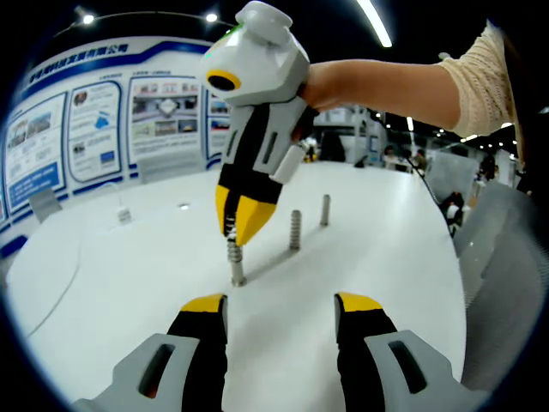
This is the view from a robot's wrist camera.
Is the spot at pixel (208, 275) at less than 0.36 m from the camera? True or false?
true
What's the range from the camera to the spot at pixel (238, 284)? A rough figure will do.
0.19 m.
From where this photo was taken, how far away is the spot at pixel (382, 192)? A rough figure will do.
About 0.58 m.
Which is the far one, the spot at pixel (191, 74) or the spot at pixel (297, 226)?
It would be the spot at pixel (191, 74).
